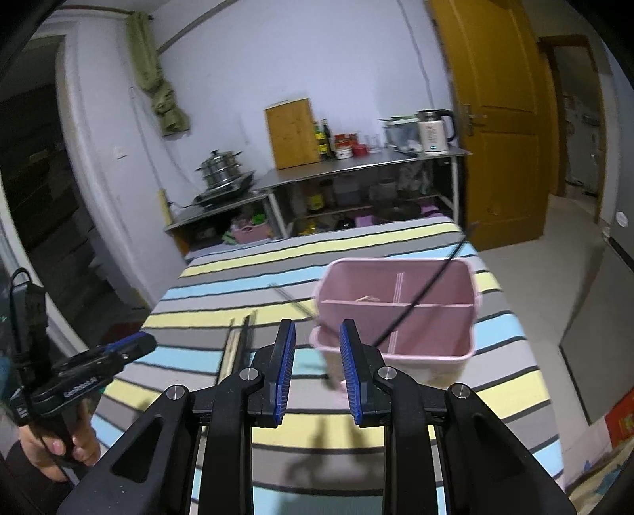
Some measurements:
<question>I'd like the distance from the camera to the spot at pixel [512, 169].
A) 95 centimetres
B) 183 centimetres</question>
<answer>A) 95 centimetres</answer>
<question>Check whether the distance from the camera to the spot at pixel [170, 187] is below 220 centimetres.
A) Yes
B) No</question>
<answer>A) Yes</answer>
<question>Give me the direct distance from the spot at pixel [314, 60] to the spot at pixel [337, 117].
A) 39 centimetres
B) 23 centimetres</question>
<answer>A) 39 centimetres</answer>
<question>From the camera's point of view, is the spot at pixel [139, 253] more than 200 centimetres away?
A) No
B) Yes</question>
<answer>A) No</answer>
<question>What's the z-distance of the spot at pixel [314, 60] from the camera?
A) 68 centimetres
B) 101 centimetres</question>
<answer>B) 101 centimetres</answer>
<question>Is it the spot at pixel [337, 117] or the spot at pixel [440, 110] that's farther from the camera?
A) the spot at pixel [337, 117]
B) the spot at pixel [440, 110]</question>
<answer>A) the spot at pixel [337, 117]</answer>
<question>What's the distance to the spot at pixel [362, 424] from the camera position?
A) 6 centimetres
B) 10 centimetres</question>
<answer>A) 6 centimetres</answer>
